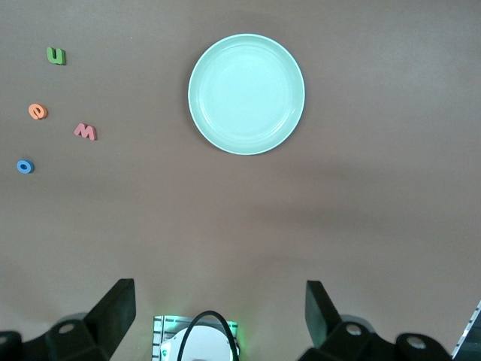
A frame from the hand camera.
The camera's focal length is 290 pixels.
Question: What's the approach-axis offset to the mint-green plate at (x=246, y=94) from the fingertips?
Answer: 36.9 centimeters.

Question: gripper cam: up or down to line up with the mint-green plate?
Answer: Up.

Question: Is the mint-green plate located on the left relative to the gripper in this image? Write 1 for yes and 0 for no.
Answer: 0

